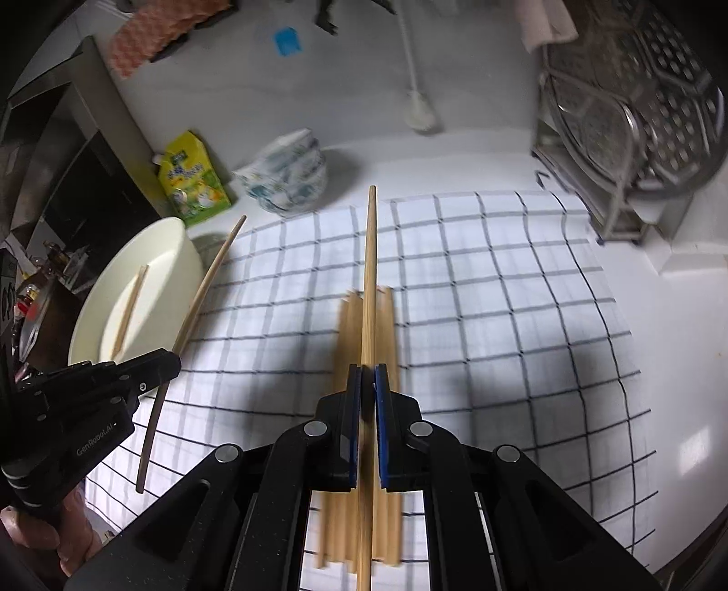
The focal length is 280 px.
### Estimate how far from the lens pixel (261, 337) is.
26.9 centimeters.

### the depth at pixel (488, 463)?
6.5 centimeters.

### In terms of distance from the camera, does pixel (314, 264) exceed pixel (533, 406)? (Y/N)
Y.

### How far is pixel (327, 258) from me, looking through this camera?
30.5 centimeters.

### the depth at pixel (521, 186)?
31.4 centimeters.

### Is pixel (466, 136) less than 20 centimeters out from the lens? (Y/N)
N.

